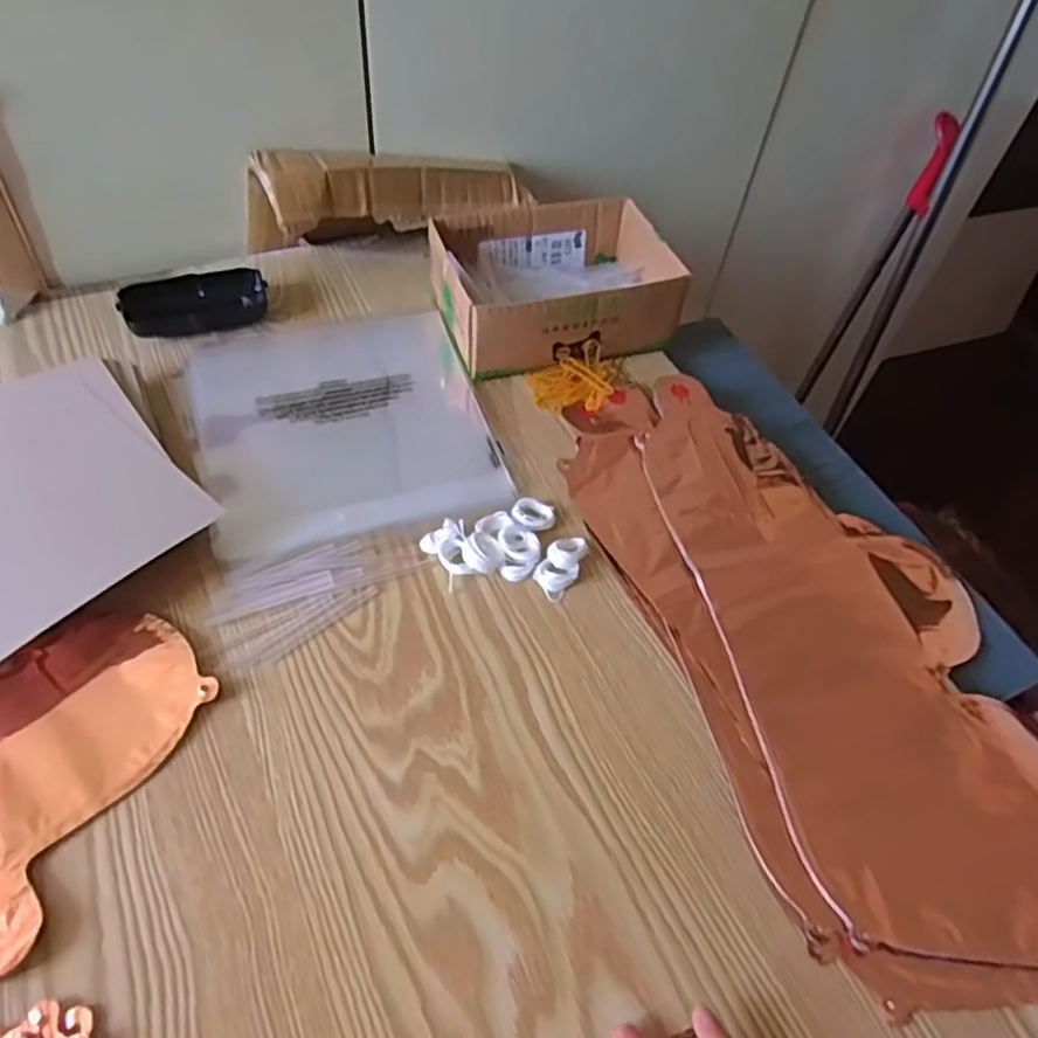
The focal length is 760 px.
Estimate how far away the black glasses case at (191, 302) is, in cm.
61.5
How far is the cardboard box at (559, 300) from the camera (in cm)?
63.8
